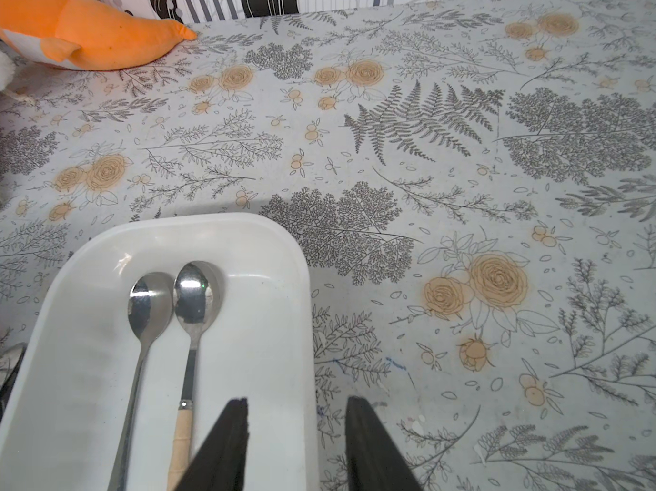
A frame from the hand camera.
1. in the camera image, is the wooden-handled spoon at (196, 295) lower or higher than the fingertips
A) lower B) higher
B
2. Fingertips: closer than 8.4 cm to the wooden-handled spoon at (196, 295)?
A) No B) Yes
A
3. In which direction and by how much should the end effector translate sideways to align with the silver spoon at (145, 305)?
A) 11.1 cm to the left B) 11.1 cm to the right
A
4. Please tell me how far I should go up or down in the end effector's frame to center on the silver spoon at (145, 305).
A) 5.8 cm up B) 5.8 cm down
B
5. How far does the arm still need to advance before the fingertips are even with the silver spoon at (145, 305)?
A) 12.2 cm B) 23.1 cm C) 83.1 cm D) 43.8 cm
A
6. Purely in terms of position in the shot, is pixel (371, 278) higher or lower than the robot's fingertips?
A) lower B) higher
B
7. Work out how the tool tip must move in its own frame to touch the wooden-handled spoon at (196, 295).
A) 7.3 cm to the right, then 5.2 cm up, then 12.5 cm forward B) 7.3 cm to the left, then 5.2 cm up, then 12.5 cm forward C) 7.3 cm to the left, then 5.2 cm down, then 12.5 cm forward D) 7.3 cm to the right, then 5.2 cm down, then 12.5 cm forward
C
